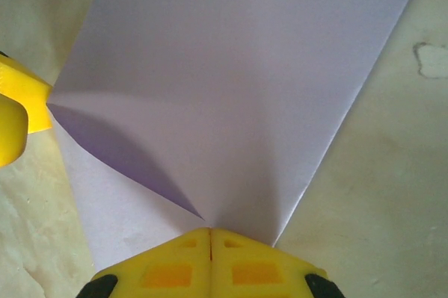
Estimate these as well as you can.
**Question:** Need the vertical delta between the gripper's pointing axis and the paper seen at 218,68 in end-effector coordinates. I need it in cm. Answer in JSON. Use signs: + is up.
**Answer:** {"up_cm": 5.1}

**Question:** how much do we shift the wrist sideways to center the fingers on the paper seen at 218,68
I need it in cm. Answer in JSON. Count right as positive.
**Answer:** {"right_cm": 0.2}

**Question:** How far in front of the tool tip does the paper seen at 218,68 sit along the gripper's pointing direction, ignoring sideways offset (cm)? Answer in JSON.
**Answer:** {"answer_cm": 2.1}

